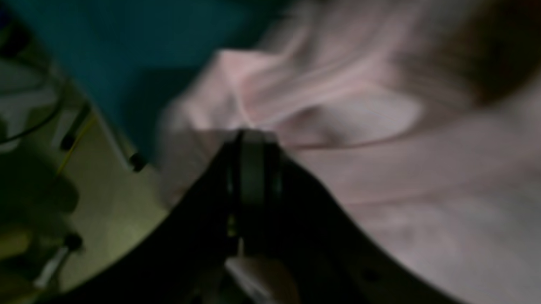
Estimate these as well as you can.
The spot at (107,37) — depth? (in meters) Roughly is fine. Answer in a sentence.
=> The camera is 0.24 meters from the spot at (107,37).
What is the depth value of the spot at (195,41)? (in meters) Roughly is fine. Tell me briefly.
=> Depth: 0.22 meters.
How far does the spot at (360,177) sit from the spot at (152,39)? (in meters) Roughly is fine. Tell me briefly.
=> Close to 0.18 meters.
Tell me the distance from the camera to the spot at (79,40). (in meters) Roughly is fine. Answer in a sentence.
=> The camera is 0.24 meters from the spot at (79,40).
